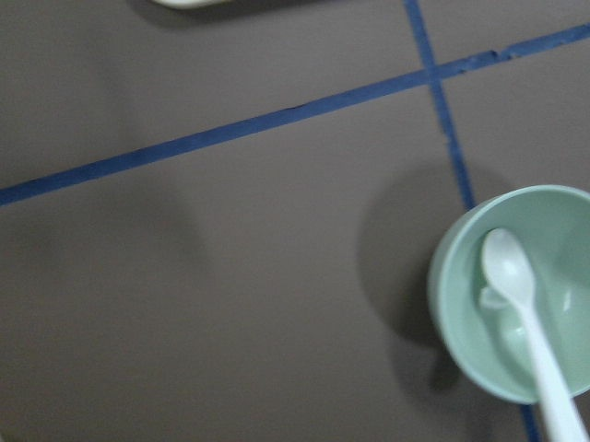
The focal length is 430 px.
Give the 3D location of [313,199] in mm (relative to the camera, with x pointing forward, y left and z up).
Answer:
(287, -12, 16)

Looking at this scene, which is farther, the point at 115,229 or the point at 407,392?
the point at 407,392

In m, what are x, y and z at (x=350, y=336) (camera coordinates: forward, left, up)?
(0.297, -0.038, -0.078)

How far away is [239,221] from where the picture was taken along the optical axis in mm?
283

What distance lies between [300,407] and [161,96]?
0.228 metres

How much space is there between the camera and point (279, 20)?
276 millimetres

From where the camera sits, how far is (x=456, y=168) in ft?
0.975

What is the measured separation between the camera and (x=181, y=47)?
0.271m

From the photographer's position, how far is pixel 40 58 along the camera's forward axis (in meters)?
0.262

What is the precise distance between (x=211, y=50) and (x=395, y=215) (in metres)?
0.162

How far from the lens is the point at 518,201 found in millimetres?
256

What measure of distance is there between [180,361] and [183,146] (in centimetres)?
14.2

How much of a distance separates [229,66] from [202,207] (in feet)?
0.303

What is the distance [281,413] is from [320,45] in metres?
0.250

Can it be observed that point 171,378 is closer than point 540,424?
Yes

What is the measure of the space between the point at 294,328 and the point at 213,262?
0.071 metres

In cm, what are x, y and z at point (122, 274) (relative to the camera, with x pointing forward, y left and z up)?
(27.9, 11.2, -3.3)

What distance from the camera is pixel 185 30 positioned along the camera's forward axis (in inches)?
10.63

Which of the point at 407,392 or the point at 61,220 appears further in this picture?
the point at 407,392

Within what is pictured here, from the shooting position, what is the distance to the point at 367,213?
29.2 centimetres

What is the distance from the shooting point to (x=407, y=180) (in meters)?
0.294
